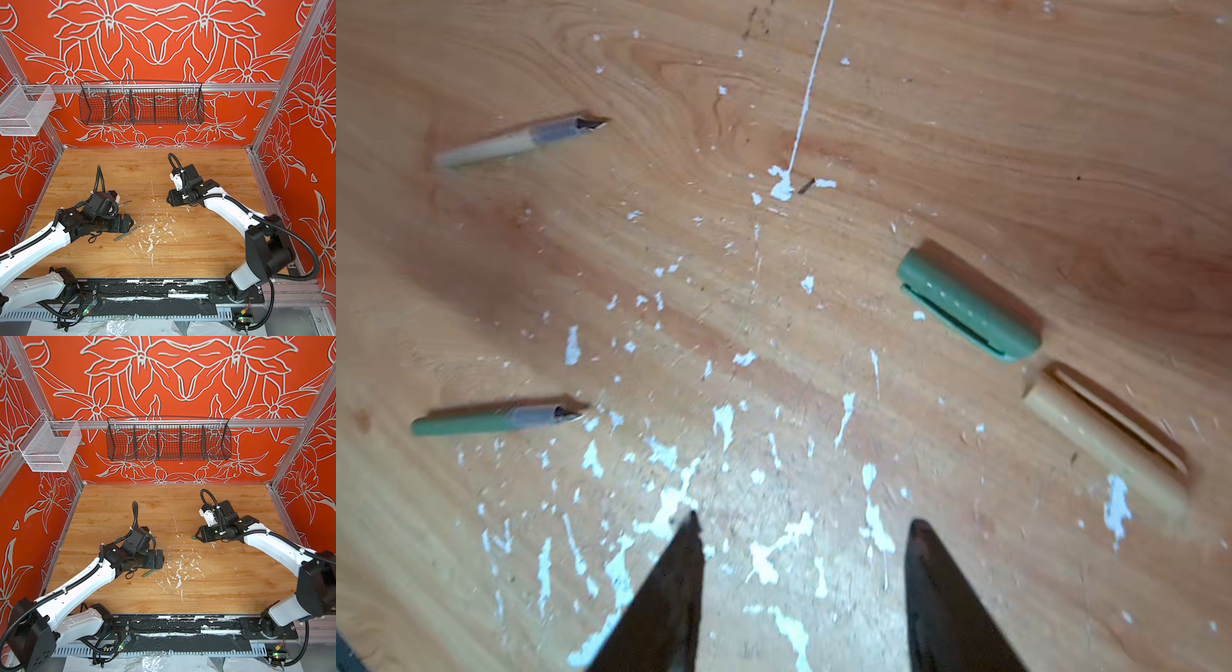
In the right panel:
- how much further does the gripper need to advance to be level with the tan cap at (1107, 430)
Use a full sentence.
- The approach-axis offset between the TCP and the tan cap at (1107, 430) is 7.0 cm.
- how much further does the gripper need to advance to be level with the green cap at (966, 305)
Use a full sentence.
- The approach-axis offset between the TCP and the green cap at (966, 305) is 10.3 cm.
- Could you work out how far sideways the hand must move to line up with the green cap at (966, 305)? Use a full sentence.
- With respect to the gripper tips, the lateral displacement of the green cap at (966, 305) is 6.1 cm right.
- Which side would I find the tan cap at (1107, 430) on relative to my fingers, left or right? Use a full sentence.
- In this image, the tan cap at (1107, 430) sits on the gripper's right.
